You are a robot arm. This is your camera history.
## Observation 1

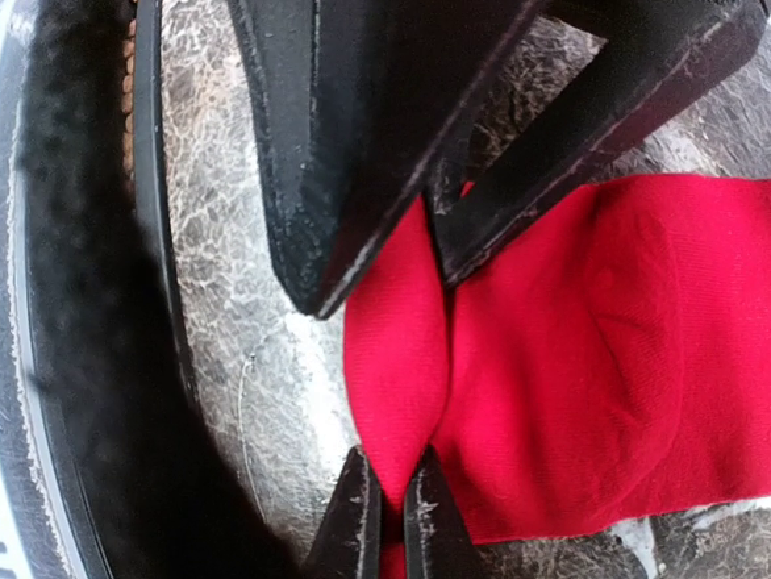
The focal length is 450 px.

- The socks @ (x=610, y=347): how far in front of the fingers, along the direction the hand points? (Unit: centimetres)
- 1.4 cm
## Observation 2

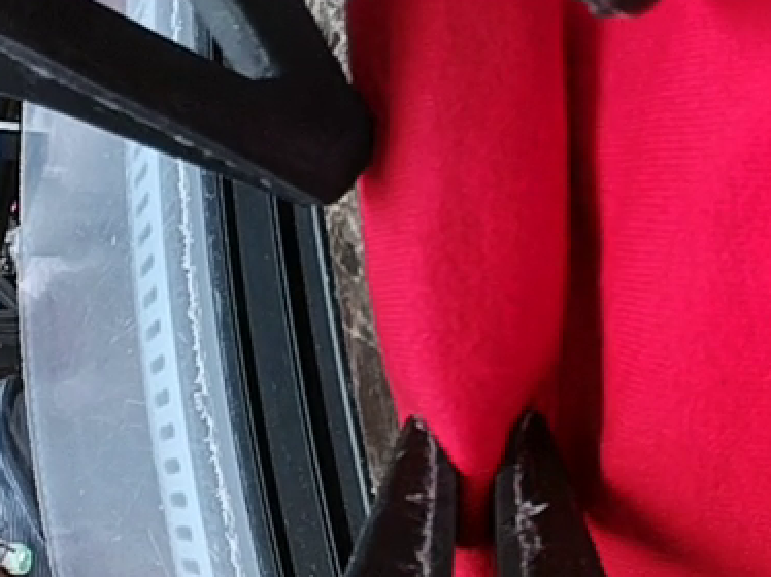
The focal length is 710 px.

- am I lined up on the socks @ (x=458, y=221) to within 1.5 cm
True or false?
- false
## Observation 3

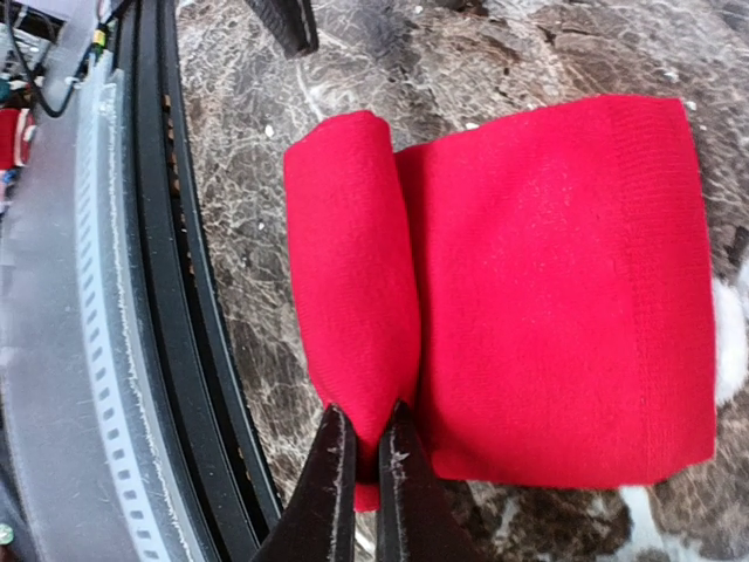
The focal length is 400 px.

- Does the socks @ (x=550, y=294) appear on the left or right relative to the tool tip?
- right
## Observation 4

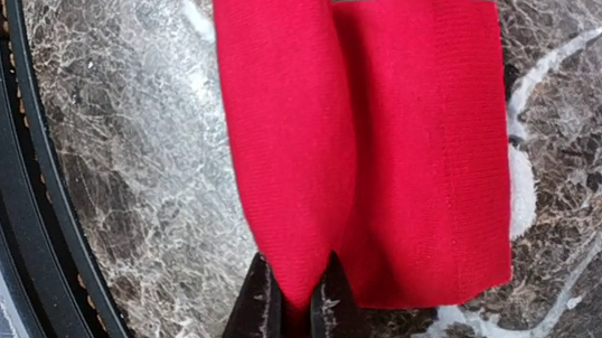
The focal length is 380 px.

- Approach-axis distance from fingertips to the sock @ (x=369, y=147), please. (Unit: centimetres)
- 2.5 cm
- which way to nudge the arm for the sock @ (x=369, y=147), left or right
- right
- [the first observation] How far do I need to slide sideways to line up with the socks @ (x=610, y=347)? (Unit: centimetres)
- 4.3 cm right
